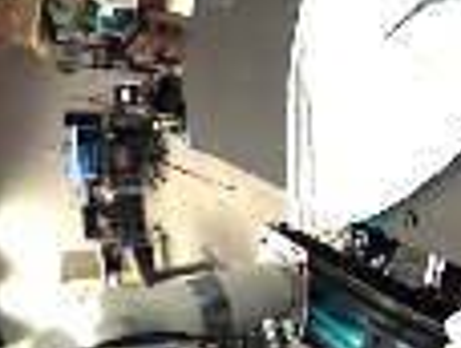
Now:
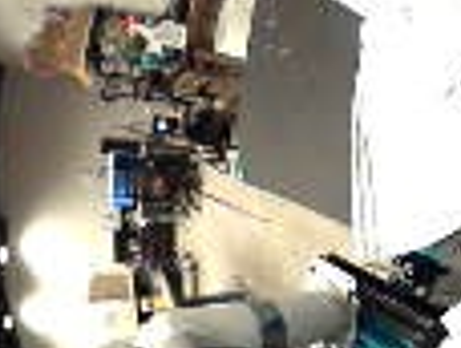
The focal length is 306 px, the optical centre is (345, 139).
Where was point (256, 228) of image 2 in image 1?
[222, 196]
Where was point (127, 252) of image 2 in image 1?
[96, 228]
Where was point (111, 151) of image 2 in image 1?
[73, 125]
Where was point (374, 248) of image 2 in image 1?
[310, 218]
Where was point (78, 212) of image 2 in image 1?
[45, 190]
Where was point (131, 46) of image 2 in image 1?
[83, 11]
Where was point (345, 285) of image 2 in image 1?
[296, 257]
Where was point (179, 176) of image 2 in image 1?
[143, 146]
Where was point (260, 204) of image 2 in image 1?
[225, 171]
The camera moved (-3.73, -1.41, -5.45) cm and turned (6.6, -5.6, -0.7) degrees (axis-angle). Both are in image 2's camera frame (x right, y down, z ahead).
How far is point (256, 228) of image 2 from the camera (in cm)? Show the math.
Match in image 1: (222, 196)
Lens distortion: too large to triangulate
Depth ≈ 245.7 cm
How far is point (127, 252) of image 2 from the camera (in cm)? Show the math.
Match in image 1: (96, 228)
Lens distortion: too large to triangulate
Depth ≈ 434.3 cm
